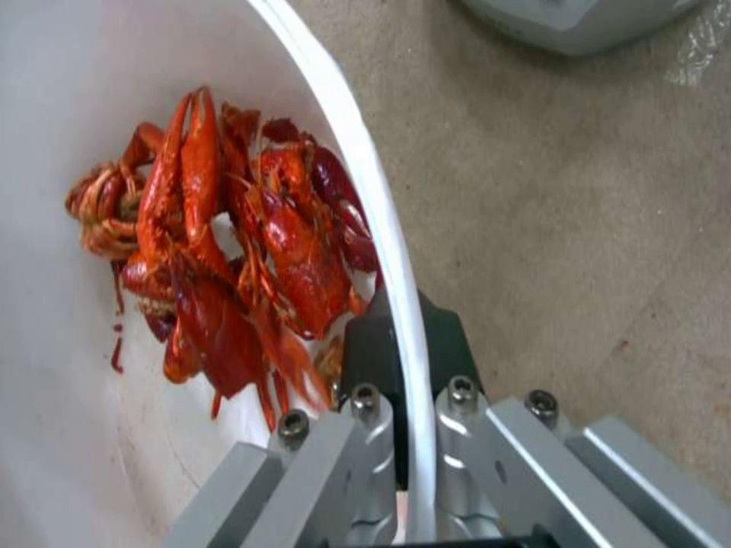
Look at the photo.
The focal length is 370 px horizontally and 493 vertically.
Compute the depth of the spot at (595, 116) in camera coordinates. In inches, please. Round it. 26 inches
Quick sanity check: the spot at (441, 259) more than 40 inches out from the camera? no
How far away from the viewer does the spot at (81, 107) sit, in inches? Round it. 7 inches
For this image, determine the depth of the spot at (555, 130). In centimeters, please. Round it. 68 centimeters
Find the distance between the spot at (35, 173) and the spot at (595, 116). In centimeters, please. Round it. 76 centimeters
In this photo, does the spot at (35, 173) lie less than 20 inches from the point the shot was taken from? yes
